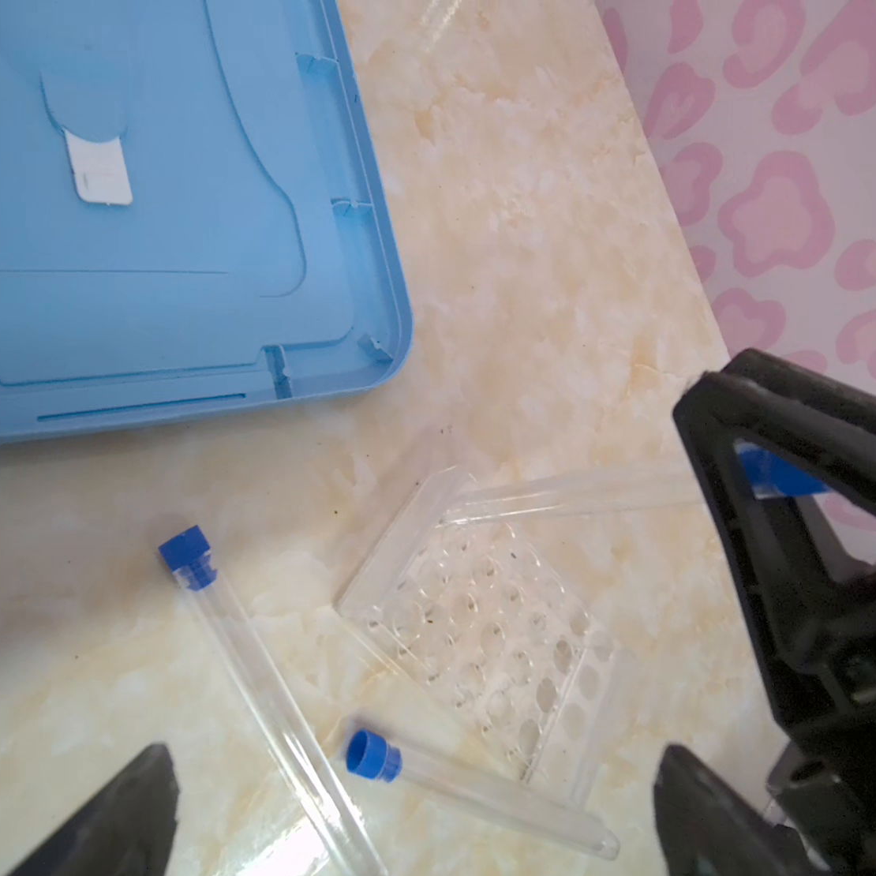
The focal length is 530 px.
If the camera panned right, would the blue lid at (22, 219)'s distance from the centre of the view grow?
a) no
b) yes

b)

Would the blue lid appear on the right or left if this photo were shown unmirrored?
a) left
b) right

a)

